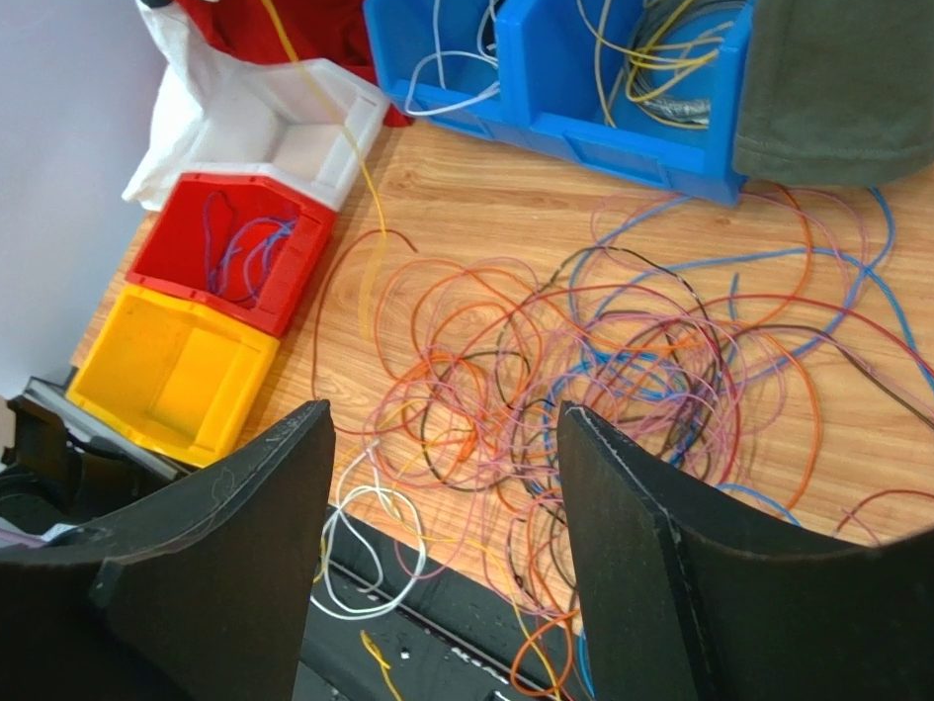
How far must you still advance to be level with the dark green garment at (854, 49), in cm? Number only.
17.5

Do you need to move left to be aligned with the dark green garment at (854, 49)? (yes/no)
No.

